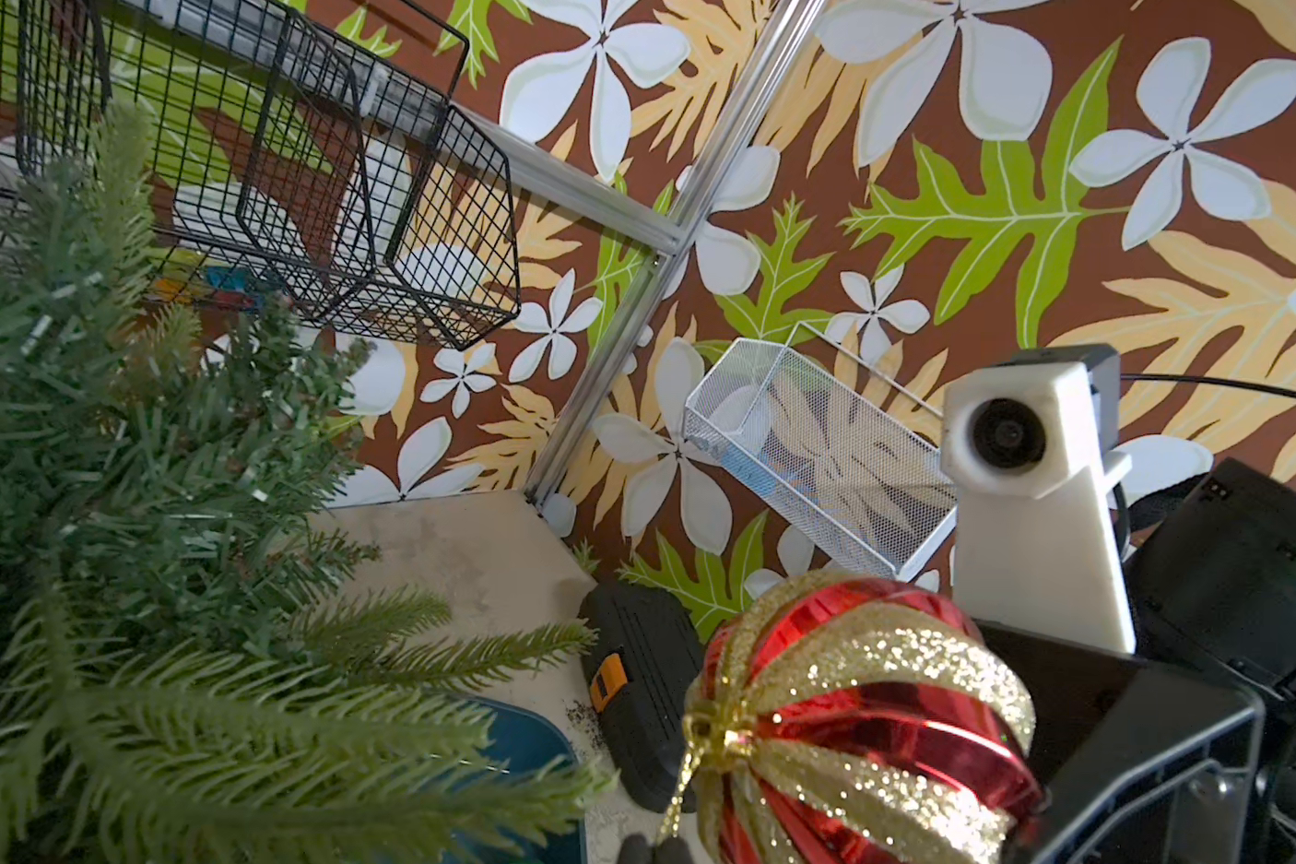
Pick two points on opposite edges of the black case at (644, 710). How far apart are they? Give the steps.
True size ≈ 23.9 cm
Edge pixels: (640, 586), (648, 808)
Size in the image = √((648 − 640)² + (808 − 586)²) = 222 px
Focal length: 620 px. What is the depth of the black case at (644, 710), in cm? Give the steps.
Distance = focal length × true size ÷ size in the image = 620 × 23.9 ÷ 222 = 66.7 cm
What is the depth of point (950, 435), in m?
0.182
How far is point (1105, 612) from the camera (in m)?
0.176
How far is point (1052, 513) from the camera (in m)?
0.176
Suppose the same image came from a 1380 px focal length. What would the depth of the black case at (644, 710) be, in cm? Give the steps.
Distance = focal length × true size ÷ size in the image = 1380 × 23.9 ÷ 222 = 148.6 cm
